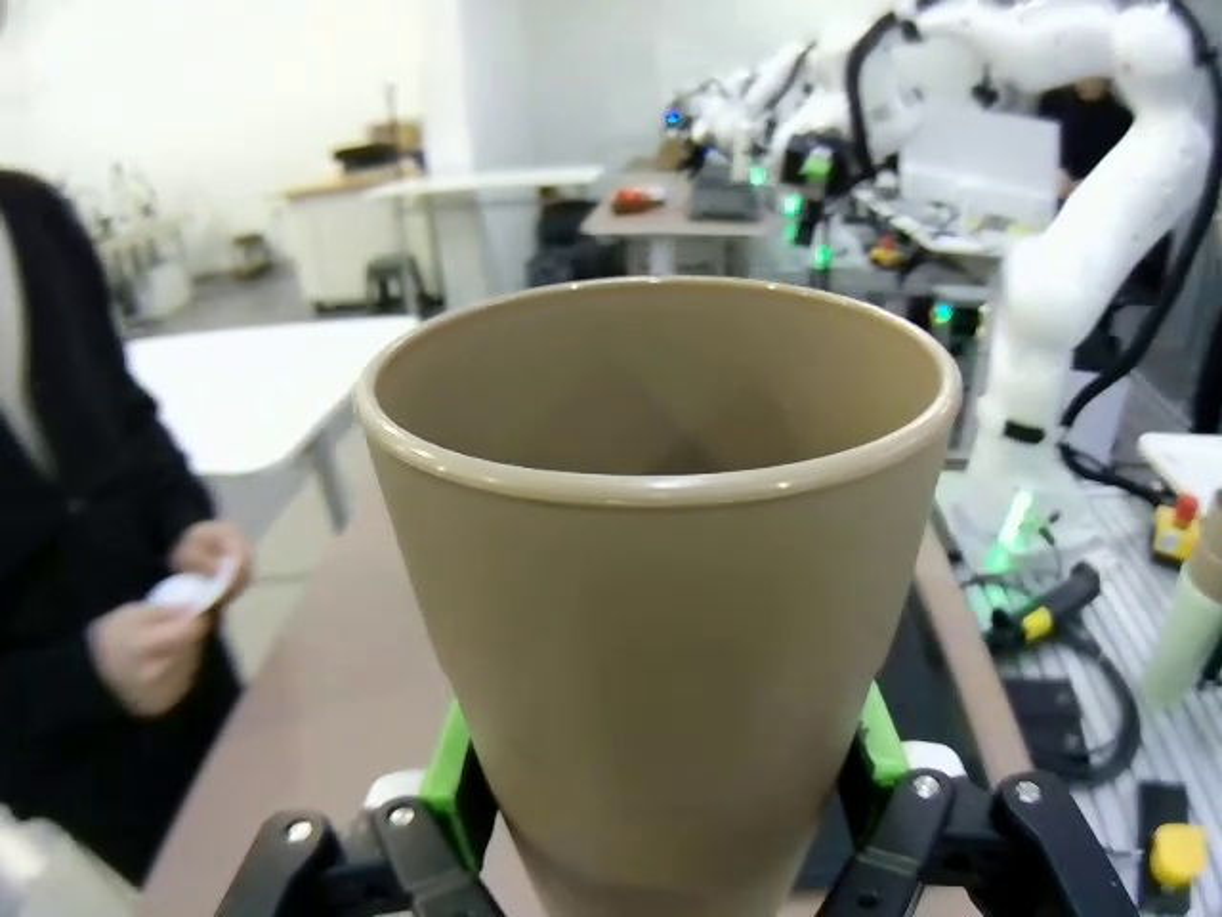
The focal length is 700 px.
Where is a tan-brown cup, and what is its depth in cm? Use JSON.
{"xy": [548, 440], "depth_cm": 12.4}
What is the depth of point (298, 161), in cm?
438.1
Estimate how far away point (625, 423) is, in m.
0.13
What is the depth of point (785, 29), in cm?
389.1
